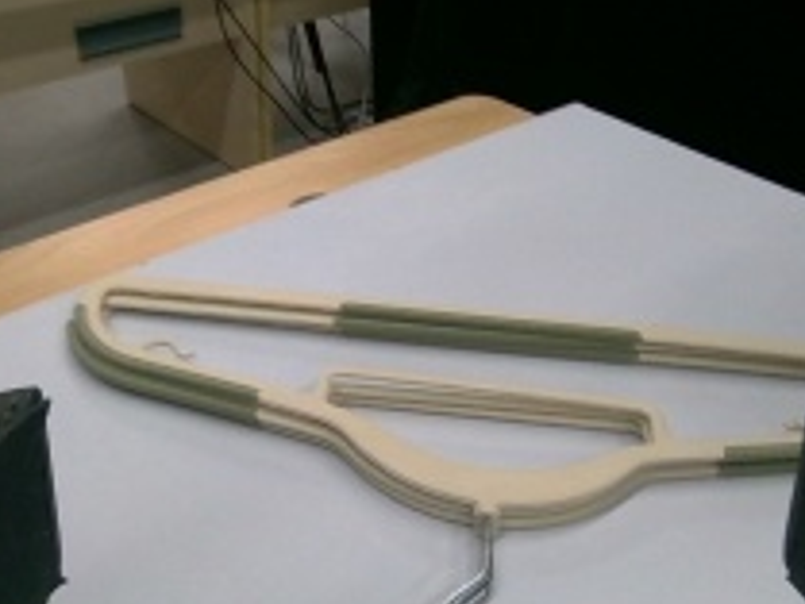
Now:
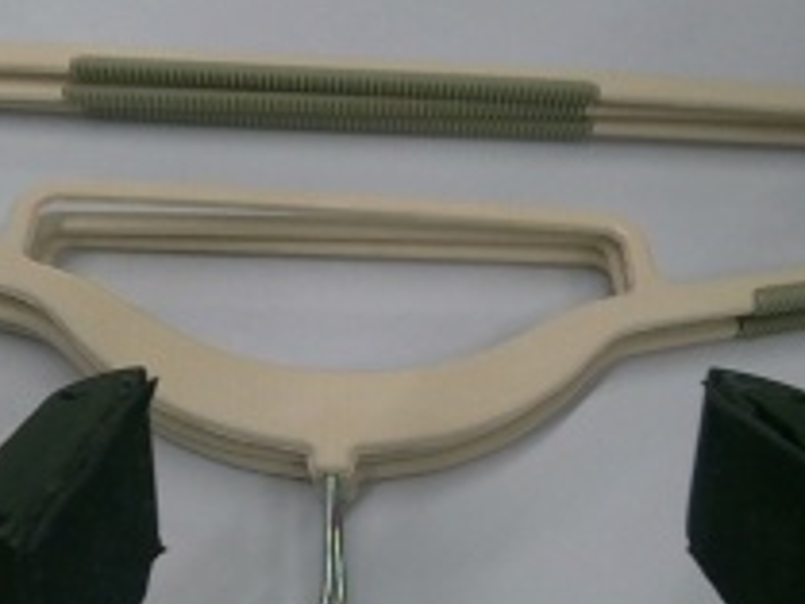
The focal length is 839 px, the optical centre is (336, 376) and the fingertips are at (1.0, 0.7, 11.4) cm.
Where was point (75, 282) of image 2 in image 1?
[352, 417]
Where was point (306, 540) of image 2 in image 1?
[471, 552]
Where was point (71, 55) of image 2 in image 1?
[339, 301]
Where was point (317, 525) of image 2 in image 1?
[477, 545]
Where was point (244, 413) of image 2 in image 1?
[443, 483]
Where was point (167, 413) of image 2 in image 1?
[400, 483]
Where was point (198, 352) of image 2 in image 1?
[418, 454]
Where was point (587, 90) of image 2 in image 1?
[634, 335]
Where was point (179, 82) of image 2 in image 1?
[400, 319]
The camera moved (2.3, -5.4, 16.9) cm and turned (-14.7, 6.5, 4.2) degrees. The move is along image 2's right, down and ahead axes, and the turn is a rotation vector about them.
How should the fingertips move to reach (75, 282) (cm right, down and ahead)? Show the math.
Match in image 1: (352, 417)
Lens distortion: small
With the camera's turn undone = (352, 417) rotated by (14.7, -6.5, -4.2) degrees = (250, 201)
Shift in x = 250 - 75 = 175 px
Pixels from centre = 250 - 336 = -86 px
Depth = (focal length × move right - pixels from centre × move ahead) / shift = (839 × 2.3 - (-86) × 16.9) / 175 = (1929.7 - (-1453.4)) / 175 = 3383.1 / 175 = 19.3 cm
Right of the camera = (x - centre x) × depth / focal length = (75 - 336) × 19.3 / 839 = -6.0 cm
Down from the camera = (y - centre y) × depth / focal length = (282 - 376) × 19.3 / 839 = -2.2 cm
Offset = (right, down, depth) - fingertips = (-6.0, -2.2, 19.3) - (1.0, 0.7, 11.4) = (-7.0, -2.9, 7.9) cm
Between the fingers? no
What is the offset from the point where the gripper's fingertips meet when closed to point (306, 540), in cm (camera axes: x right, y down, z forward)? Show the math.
Match in image 1: (471, 552)
Lens distortion: small
With the camera's turn undone = (471, 552) rotated by (14.7, -6.5, -4.2) degrees = (377, 327)
Shift in y = 327 - 540 = -213 px
Pixels from centre = 327 - 376 = -49 px
Depth = (focal length × move down - pixels from centre × move ahead) / shift = (839 × (-5.4) - (-49) × 16.9) / (-213) = (-4530.6 - (-828.1)) / (-213) = -3702.5 / (-213) = 17.4 cm
Right of the camera = (x - centre x) × depth / focal length = (306 - 336) × 17.4 / 839 = -0.6 cm
Down from the camera = (y - centre y) × depth / focal length = (540 - 376) × 17.4 / 839 = 3.4 cm
Offset = (right, down, depth) - fingertips = (-0.6, 3.4, 17.4) - (1.0, 0.7, 11.4) = (-1.6, 2.7, 6.0) cm
Between the fingers? no
